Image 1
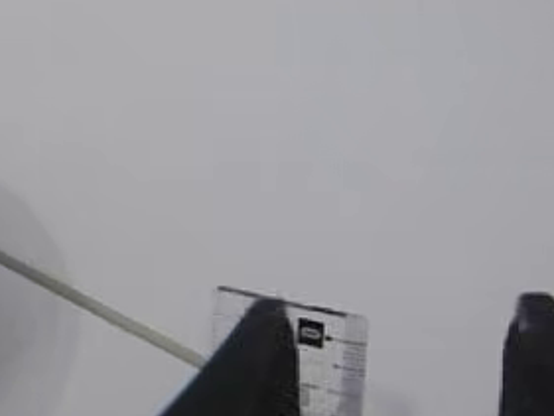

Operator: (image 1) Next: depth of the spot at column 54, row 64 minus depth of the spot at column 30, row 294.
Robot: about 10.8 cm
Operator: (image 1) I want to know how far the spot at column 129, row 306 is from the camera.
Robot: about 37.3 cm
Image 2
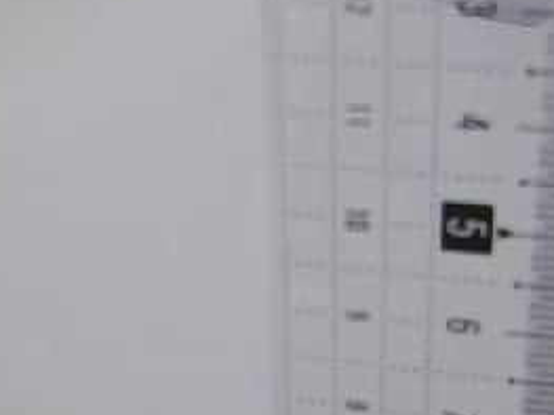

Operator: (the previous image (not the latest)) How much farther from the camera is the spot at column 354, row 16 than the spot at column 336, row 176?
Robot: about 9.6 cm
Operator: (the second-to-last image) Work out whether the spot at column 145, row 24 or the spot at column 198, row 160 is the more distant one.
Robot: the spot at column 145, row 24
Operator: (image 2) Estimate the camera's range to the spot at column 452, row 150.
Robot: about 9.5 cm
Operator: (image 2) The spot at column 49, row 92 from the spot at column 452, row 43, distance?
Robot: about 58.4 cm
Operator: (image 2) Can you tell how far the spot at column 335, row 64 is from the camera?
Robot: about 9.7 cm
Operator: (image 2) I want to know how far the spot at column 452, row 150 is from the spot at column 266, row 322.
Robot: about 33.7 cm
